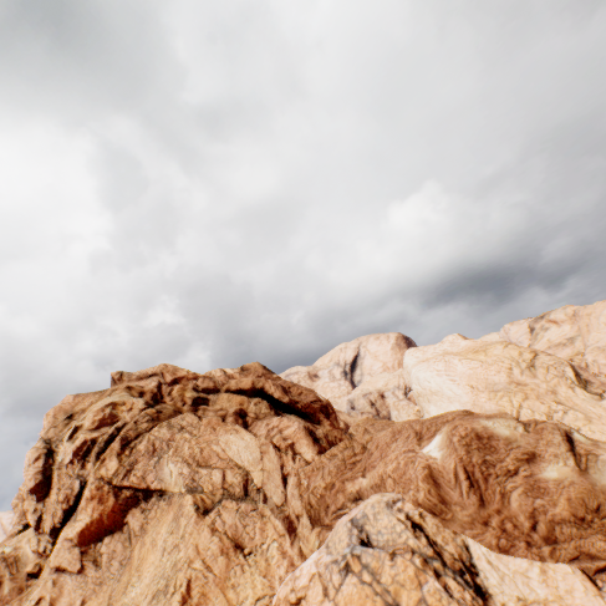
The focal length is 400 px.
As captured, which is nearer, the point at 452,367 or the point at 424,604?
the point at 424,604

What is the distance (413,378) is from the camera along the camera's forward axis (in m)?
40.2

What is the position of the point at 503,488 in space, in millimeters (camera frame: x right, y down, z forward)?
(11402, 10783, 23254)

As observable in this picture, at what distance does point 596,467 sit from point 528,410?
26.5 ft

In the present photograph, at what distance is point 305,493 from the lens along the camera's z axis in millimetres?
30815

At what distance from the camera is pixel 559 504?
886 inches

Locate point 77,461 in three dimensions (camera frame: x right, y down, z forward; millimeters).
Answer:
(-17335, 12283, 29072)

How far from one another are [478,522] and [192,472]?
772 inches

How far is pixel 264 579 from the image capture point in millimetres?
24555

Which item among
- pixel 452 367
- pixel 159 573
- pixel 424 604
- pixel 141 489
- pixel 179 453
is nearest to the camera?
pixel 424 604

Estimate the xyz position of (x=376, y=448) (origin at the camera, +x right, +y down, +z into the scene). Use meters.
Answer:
(5.30, 10.89, 29.33)

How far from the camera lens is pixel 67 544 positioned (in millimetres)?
25820

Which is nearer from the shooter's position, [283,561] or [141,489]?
[283,561]

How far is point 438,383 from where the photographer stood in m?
36.9

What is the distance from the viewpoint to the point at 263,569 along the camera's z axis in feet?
82.2

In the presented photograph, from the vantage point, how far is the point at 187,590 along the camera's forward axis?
75.0 feet

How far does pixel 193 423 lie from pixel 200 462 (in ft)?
12.7

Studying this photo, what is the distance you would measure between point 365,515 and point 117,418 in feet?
71.0

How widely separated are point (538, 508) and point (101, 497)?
2802 centimetres

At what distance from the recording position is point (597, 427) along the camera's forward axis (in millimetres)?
29035

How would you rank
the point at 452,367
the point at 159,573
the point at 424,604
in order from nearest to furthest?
1. the point at 424,604
2. the point at 159,573
3. the point at 452,367

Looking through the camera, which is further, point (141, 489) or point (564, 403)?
point (564, 403)

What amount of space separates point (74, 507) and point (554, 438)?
1298 inches
